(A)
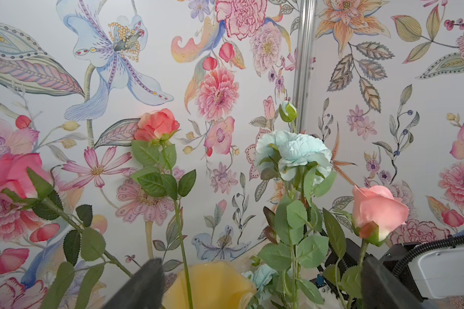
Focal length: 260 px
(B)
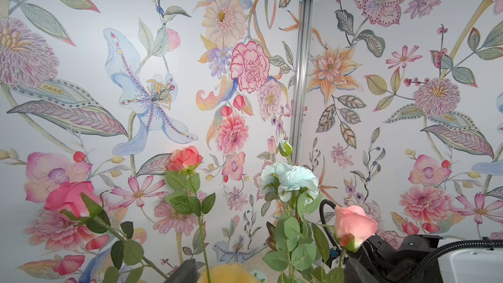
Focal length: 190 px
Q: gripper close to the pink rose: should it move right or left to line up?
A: right
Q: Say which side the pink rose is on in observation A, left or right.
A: right
